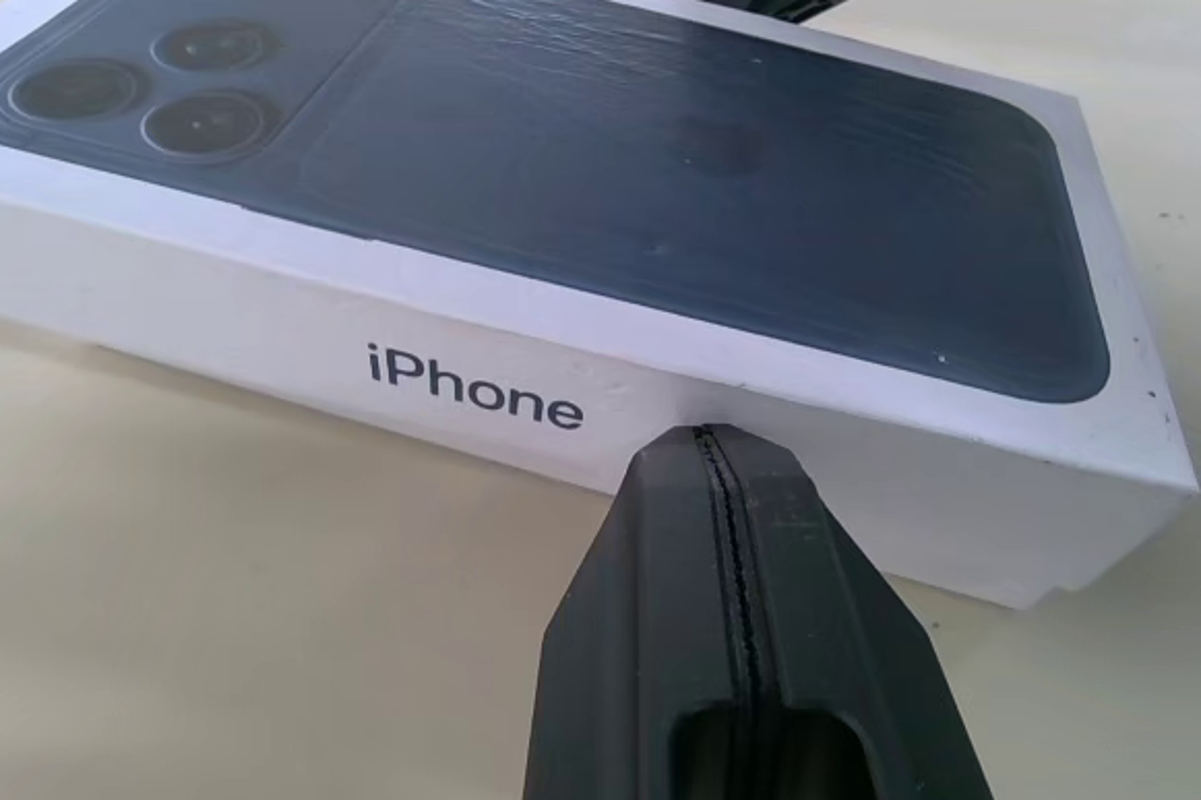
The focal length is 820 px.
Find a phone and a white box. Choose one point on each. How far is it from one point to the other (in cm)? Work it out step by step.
Phone: at (555, 135), depth ≈ 11.7 cm
White box: at (982, 490), depth ≈ 9.9 cm
Offset across the image ≈ 7.2 cm
Depth offset = 11.7 - 9.9 = 1.8 cm
Straight-line distance = √(offset across the image² + depth offset²) = √(7.2² + 1.8²) = 7.4 cm
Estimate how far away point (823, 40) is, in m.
0.151
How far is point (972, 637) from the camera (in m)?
0.129
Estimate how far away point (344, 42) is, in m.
0.126
